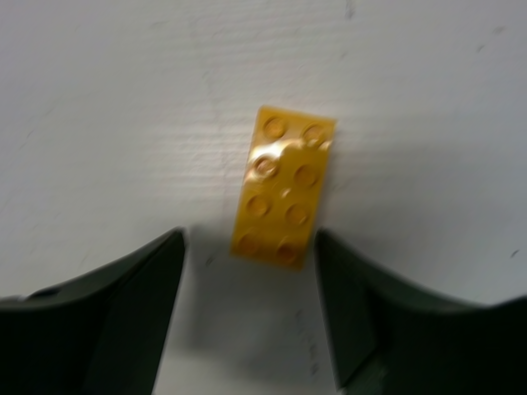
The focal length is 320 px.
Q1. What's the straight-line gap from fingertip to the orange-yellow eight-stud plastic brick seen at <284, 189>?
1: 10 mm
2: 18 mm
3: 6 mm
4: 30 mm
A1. 4

